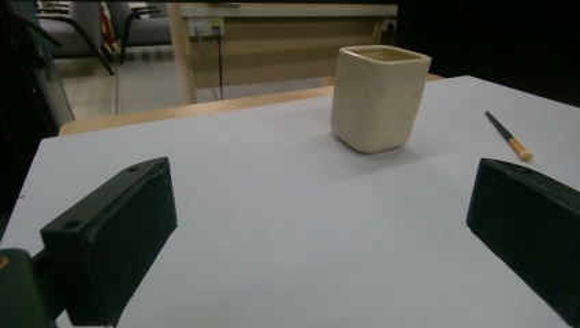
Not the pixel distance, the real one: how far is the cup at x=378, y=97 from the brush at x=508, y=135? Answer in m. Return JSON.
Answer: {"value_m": 0.225}
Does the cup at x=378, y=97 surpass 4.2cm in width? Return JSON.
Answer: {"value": true}
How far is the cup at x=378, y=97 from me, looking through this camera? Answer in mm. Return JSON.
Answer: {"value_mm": 306}
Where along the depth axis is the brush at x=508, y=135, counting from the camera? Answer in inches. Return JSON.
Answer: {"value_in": 15.6}
